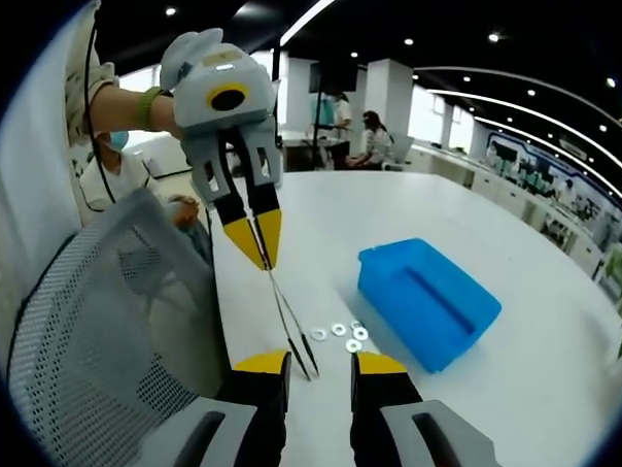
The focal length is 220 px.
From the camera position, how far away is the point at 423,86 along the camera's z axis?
150.10 inches

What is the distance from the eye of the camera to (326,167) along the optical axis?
95.01 inches

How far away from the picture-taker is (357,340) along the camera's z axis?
20.6cm

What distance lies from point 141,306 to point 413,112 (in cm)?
545.4

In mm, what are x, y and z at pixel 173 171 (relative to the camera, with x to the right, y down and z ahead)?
(-2641, -1226, 3464)

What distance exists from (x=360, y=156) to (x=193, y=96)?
230.2 cm

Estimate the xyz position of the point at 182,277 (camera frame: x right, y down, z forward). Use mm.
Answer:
(-161, 53, 234)

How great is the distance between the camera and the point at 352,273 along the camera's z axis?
0.995 feet

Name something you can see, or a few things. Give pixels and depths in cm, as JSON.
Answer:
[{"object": "thin metal tweezers", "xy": [294, 345], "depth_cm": 19.8}, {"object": "blue container", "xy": [427, 300], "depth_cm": 25.2}]

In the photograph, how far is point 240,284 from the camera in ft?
0.89

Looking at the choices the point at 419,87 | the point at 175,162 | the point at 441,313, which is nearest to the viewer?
the point at 441,313

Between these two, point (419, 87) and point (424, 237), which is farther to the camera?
point (419, 87)

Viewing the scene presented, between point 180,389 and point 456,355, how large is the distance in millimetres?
251

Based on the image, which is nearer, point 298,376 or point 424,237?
point 298,376

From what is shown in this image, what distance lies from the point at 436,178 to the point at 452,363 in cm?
104.5

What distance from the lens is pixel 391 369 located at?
74 mm

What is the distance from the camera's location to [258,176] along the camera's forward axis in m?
0.17

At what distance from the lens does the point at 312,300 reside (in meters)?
0.26
